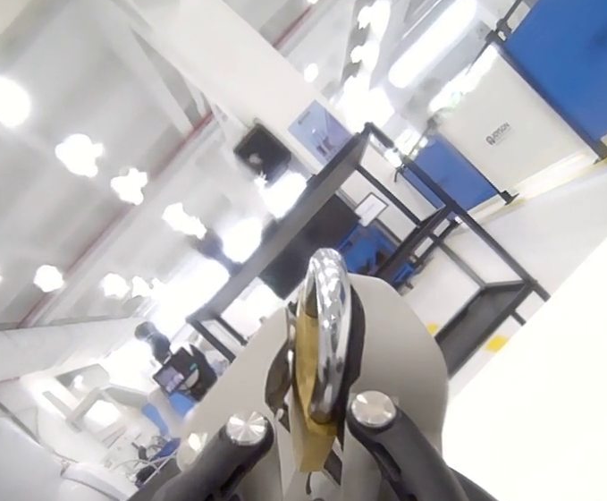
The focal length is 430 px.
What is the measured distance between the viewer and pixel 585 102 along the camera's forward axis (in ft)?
9.034

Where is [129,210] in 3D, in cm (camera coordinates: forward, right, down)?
(555.9, -217.1, -48.6)

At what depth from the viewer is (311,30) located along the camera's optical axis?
5237 mm

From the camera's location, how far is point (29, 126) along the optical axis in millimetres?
3891

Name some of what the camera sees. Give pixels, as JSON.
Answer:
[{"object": "silver shackle", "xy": [328, 301]}]

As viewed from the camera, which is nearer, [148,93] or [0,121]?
[0,121]

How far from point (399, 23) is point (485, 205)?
9.181 ft

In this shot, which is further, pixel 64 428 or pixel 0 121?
pixel 64 428

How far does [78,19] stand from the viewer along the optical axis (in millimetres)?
3604

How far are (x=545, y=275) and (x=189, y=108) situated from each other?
4.275m

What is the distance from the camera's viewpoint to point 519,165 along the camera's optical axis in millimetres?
3558

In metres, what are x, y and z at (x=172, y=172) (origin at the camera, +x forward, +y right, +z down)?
(5.578, -1.615, -0.954)

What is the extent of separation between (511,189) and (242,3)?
3.109 m

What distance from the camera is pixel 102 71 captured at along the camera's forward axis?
410.1 centimetres

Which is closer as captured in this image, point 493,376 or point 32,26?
point 493,376

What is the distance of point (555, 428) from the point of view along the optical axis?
1.202 feet

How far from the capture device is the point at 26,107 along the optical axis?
3.733 meters

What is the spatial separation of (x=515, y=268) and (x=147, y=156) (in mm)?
4834
